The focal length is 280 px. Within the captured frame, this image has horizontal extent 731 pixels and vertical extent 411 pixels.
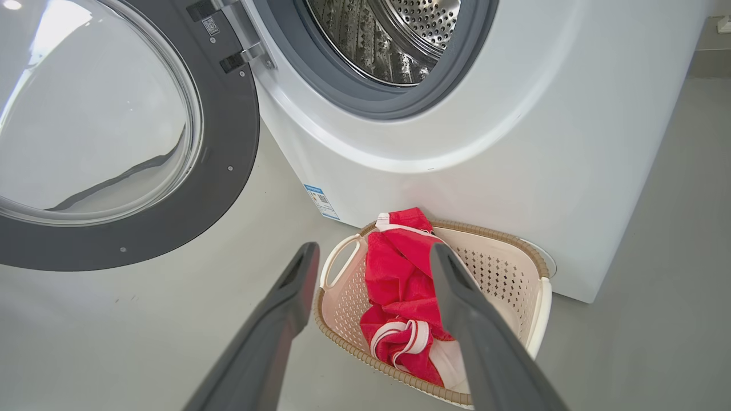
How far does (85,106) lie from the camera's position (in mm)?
340

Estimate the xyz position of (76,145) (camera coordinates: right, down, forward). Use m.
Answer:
(-0.366, -0.102, 0.342)

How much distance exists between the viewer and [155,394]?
0.511 m

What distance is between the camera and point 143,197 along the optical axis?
38.4cm

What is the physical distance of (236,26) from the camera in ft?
1.282

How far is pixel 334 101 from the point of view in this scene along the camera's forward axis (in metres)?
0.413

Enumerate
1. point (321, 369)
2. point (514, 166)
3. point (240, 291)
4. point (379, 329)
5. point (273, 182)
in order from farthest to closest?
point (273, 182) → point (240, 291) → point (321, 369) → point (379, 329) → point (514, 166)

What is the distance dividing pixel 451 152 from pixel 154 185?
407mm

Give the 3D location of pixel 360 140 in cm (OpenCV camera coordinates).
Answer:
(-1.0, -13.3, 43.9)

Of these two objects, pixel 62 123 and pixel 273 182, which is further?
pixel 273 182

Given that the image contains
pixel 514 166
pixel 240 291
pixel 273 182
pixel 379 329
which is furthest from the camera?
pixel 273 182

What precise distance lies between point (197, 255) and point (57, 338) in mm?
429

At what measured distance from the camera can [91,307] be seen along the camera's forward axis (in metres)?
0.795

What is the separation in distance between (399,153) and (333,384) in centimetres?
36.0

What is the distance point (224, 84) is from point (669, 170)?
77.9cm

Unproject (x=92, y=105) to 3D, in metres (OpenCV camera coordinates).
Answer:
(-0.345, -0.152, 0.343)

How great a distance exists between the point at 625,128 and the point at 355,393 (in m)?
0.433

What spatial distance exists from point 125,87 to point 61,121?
0.084m

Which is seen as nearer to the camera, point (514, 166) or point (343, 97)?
point (514, 166)

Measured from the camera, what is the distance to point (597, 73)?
203mm

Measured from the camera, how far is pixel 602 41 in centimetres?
18.8

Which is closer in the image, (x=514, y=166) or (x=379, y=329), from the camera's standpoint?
(x=514, y=166)

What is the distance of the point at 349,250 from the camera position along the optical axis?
2.044ft
